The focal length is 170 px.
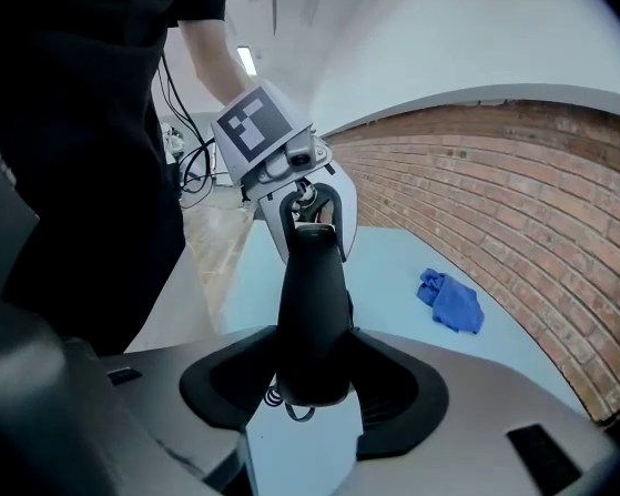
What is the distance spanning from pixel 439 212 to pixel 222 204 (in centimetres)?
365.3

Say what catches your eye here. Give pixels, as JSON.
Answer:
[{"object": "coiled cord", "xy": [273, 392]}]

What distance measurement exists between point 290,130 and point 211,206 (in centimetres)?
365.9

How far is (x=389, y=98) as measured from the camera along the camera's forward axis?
2.417 feet

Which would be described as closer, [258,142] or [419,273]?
[258,142]

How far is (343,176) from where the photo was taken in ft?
0.557

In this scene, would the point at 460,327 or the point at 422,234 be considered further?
the point at 422,234

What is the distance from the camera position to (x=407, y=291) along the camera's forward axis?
0.405 metres

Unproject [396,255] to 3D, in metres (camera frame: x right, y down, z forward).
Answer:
(0.317, 0.030, 0.574)

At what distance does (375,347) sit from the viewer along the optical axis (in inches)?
2.77

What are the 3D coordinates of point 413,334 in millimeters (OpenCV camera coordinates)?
(207, 177, 287)

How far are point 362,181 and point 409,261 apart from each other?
42.31 inches

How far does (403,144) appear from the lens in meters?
0.854

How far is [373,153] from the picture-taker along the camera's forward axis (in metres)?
1.202

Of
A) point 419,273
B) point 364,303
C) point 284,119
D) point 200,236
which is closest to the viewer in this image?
point 284,119

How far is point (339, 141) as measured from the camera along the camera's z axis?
6.354ft

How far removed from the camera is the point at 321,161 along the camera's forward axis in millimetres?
164

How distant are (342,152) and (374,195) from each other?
1.015 meters
